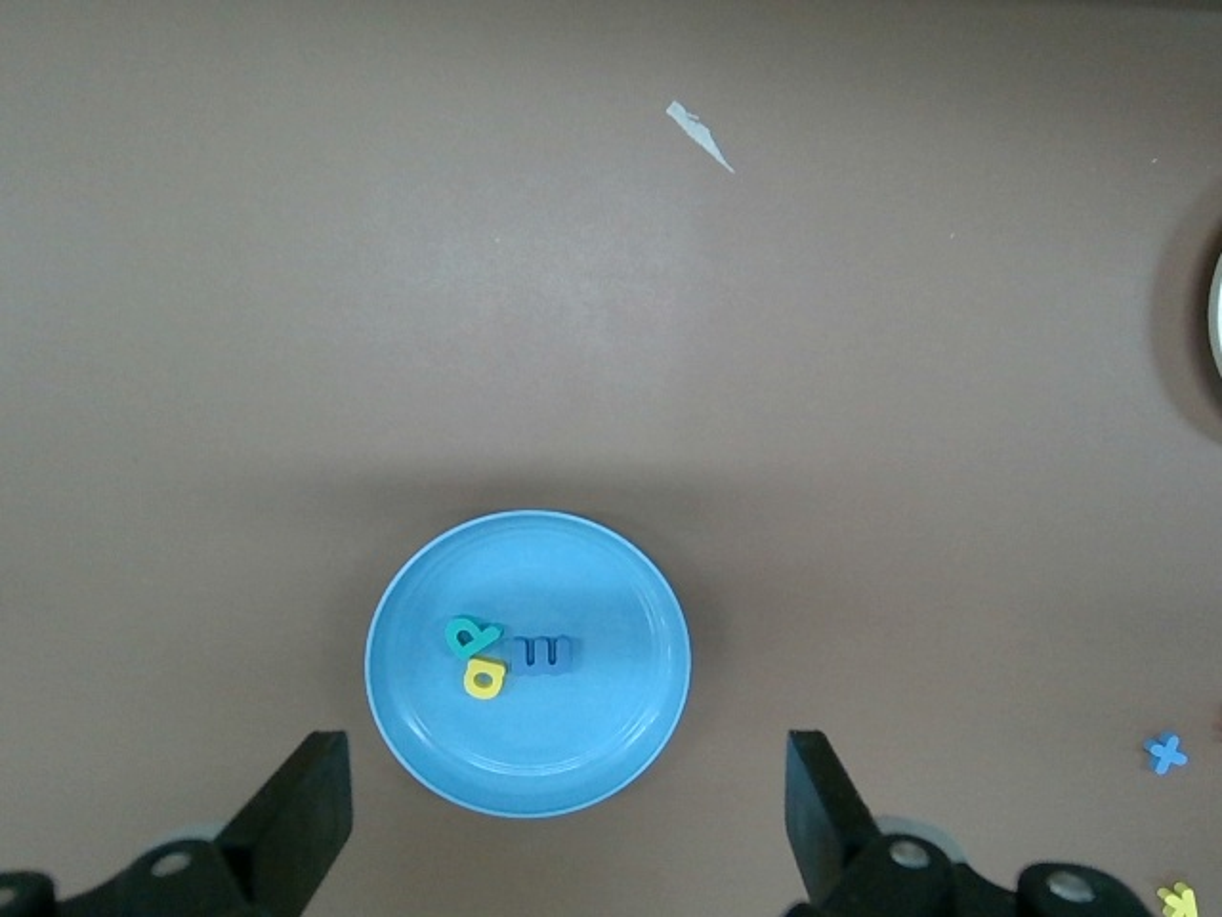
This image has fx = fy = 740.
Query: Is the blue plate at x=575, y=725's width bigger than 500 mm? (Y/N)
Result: N.
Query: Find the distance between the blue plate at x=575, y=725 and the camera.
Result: 0.476 m.
